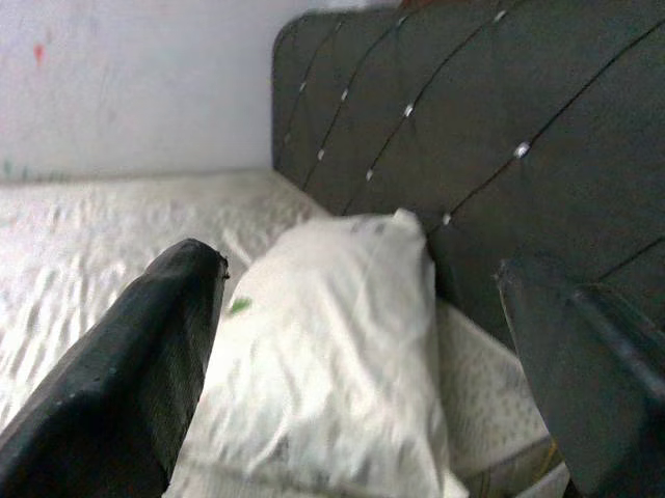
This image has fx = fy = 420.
Tell me if pixel <381, 366> is nearer to the camera than 30 cm.

no

Say which is nearer to the lens: pixel <316, 376> or pixel <530, 101>.

pixel <316, 376>

How far into the scene is pixel <629, 66>, counting from the camera in cm?

51.8

What's the distance from my viewpoint to pixel <31, 204> in cm?

115.6

What distance is pixel <563, 286> from the camera at in cm?

7.9

Quick one: depth of pixel <390, 385> in cm?

45.1

